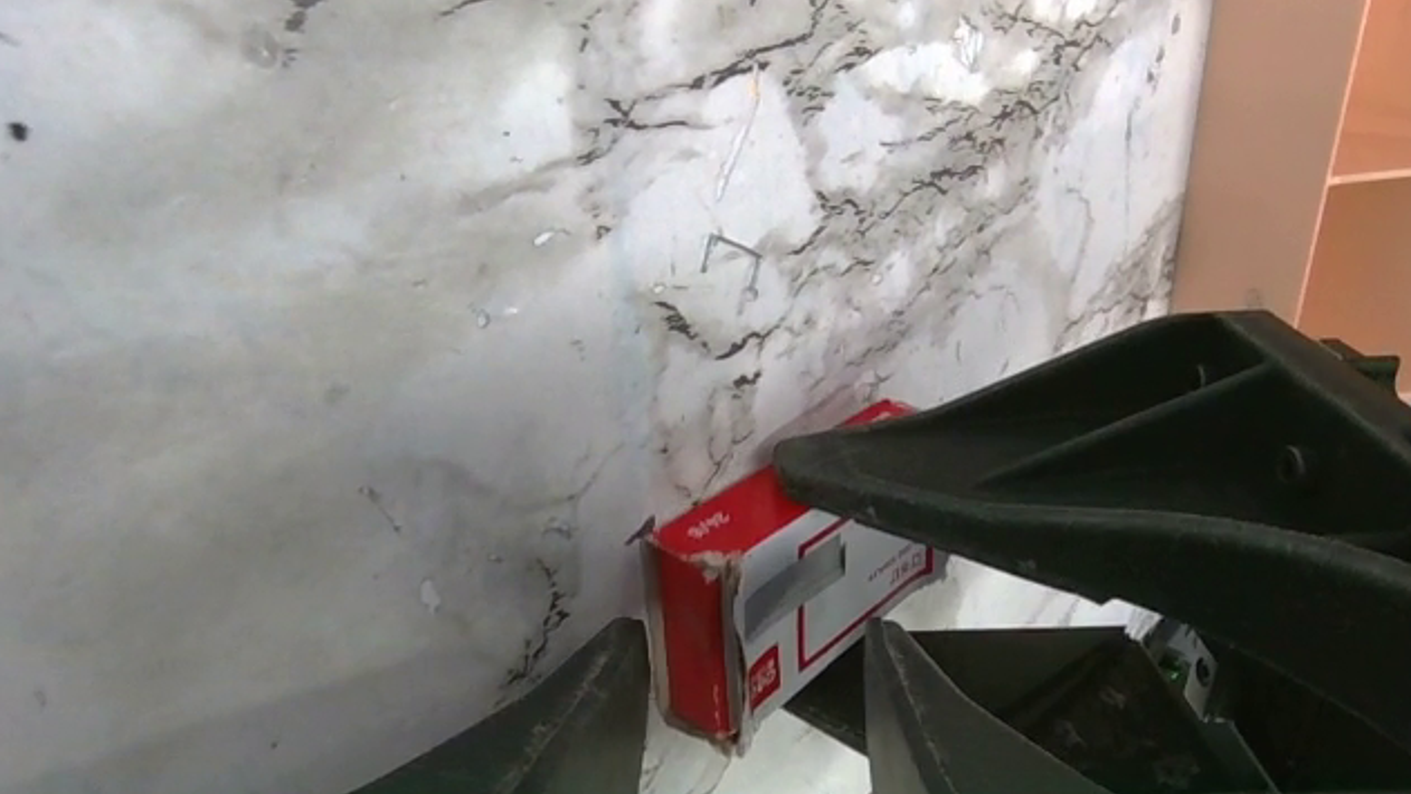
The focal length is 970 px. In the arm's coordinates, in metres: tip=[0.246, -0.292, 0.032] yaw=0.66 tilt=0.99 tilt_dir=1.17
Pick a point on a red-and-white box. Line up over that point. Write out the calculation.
Red-and-white box: at (774, 573)
Going straight down, the gripper lands at: (710, 621)
Error right in the image ≈ 0.011 m
Error up in the image ≈ 0.005 m
Image right, in the arm's axes = (cos(yaw), sin(yaw)) = (cos(0.66), sin(0.66)) = (0.790, 0.613)
Image up, in the arm's axes = (-sin(yaw), cos(yaw)) = (-0.613, 0.790)
Move = error right · image right + error up · image up = 0.011 · (0.790, 0.613) + 0.005 · (-0.613, 0.790) = (0.006, 0.011) m
New position = tip + move = (0.246, -0.292) + (0.006, 0.011) = (0.252, -0.281) m
Distance to move = √(0.006² + 0.011²) = 0.013 m
Lined up already (within 0.02 m)? 0.013 < 0.02, so yes
